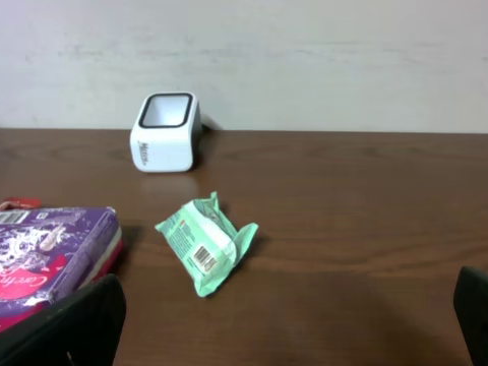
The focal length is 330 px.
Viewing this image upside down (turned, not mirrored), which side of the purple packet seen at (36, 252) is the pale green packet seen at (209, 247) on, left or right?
left
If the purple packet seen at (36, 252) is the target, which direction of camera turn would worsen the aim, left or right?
right
